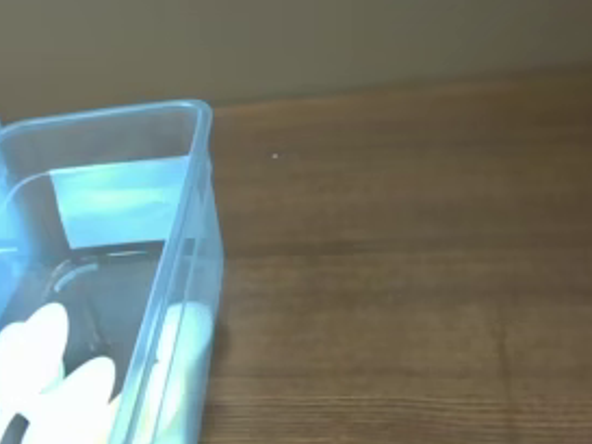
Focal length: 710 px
Depth comparison of the spot at pixel x=462, y=27 and the spot at pixel x=252, y=310: the farther is the spot at pixel x=462, y=27.
From the camera, the spot at pixel x=174, y=3 is more distant than the spot at pixel x=103, y=393 by 258mm.
The camera depth at the spot at pixel x=243, y=152 is 546mm.
The camera is separated from the spot at pixel x=124, y=126 by 402mm.
The camera depth at the spot at pixel x=428, y=393 is 326mm.
